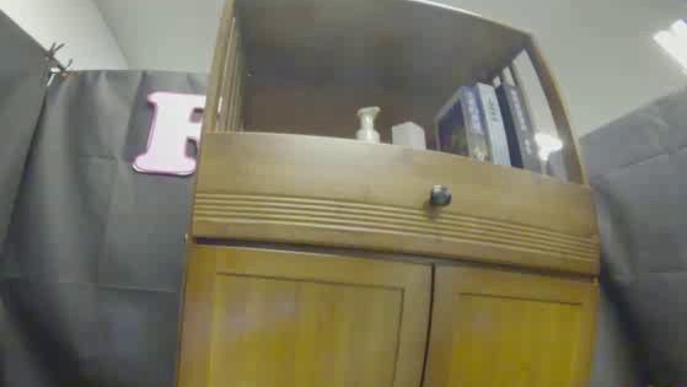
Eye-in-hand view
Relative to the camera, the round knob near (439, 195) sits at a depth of 49.1 cm.
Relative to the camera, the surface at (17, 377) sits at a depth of 64.4 cm.
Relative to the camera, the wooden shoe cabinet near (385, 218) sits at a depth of 48.7 cm.
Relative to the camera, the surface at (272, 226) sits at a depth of 44.4 cm.
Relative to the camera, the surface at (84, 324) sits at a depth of 76.8 cm.
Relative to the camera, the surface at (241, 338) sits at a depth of 39.6 cm.
